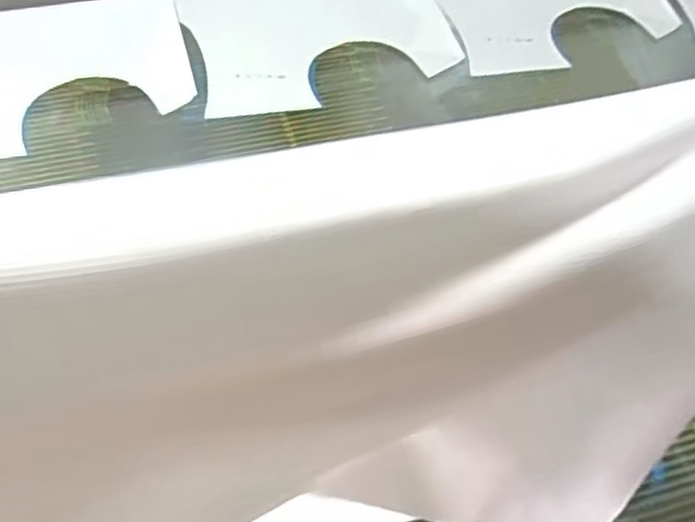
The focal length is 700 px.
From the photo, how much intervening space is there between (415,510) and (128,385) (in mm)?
235

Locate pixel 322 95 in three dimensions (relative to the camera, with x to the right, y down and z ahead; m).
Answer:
(-0.037, -0.240, 1.040)

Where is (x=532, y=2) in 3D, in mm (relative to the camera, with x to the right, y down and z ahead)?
(313, -437, 1235)

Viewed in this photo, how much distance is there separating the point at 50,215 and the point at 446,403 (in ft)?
0.896

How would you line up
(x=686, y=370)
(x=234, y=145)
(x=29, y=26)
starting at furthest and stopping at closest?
(x=29, y=26)
(x=234, y=145)
(x=686, y=370)

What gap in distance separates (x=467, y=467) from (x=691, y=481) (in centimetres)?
36.1

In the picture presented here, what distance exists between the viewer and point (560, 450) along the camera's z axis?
47.2 cm

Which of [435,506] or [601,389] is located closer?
[601,389]

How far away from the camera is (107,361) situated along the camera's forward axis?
39.7cm

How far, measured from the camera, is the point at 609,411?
17.43 inches

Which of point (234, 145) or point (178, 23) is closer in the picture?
point (234, 145)

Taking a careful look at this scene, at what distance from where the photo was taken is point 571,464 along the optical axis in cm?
47.4

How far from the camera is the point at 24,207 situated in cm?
36.2

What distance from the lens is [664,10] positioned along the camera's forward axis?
1.239 m

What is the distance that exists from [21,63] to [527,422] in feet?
3.006

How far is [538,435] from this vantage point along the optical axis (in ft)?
1.541

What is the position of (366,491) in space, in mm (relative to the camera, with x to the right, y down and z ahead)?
(14, 167, 505)

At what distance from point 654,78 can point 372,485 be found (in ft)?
3.146

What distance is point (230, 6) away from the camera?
116.3 cm

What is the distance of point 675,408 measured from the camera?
428 millimetres

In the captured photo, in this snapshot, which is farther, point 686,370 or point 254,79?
point 254,79

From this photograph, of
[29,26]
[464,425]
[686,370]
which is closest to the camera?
[686,370]

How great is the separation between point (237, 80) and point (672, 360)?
0.798m
